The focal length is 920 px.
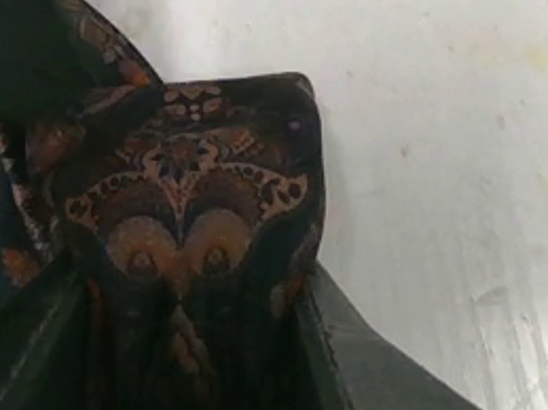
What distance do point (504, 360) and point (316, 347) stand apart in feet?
0.23

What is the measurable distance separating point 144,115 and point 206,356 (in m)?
0.04

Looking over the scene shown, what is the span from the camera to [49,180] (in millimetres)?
134

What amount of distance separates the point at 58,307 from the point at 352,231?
68 millimetres

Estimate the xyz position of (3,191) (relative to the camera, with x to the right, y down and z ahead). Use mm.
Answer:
(-49, -3, 162)

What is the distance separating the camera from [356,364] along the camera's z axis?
0.10 metres

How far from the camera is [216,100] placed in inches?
5.39

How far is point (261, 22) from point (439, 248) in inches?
2.14

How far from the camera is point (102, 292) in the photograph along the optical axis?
0.417ft

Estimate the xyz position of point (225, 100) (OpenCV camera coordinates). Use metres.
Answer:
(-0.007, -0.016, 0.137)

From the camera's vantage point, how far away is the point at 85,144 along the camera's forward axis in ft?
0.44

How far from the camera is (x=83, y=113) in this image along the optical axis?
0.14 metres

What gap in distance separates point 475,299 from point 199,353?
60 mm

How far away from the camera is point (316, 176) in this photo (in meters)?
0.14

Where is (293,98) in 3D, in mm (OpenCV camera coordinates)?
(3, -17, 141)

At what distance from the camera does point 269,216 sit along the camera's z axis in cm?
13.1

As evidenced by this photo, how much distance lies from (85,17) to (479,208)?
8.1cm

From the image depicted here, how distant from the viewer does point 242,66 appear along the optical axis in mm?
174
